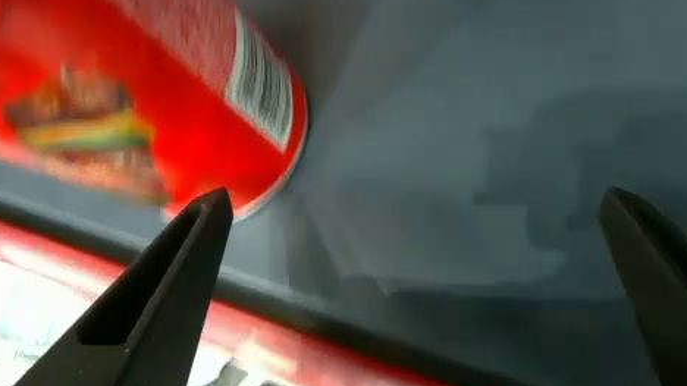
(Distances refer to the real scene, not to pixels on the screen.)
The Euclidean distance from pixel x=213, y=96 to pixel x=358, y=153 measures 5.1 cm.
The distance from the camera to pixel x=336, y=12 comes out to 17.2 cm.
Looking through the camera, pixel x=179, y=22 is about 10.4 cm away.
The camera sees pixel x=169, y=163 at a depth of 12.1 cm.
Depth comparison of pixel x=627, y=187 and pixel x=75, y=374: the farther is pixel x=627, y=187.
